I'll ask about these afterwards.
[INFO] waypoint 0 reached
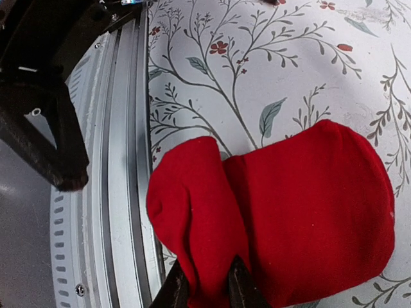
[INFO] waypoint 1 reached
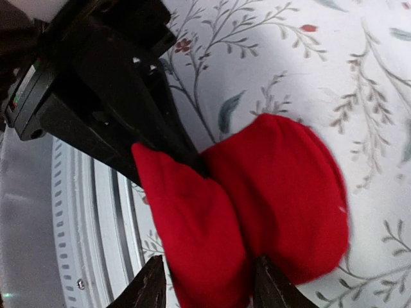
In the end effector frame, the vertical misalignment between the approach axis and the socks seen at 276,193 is 2.7 cm up.
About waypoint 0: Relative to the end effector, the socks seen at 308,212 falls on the right.
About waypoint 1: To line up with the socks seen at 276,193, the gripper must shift right.
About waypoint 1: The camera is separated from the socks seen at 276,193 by 9.9 cm.
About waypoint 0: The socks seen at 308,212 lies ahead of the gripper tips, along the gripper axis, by 0.8 cm.
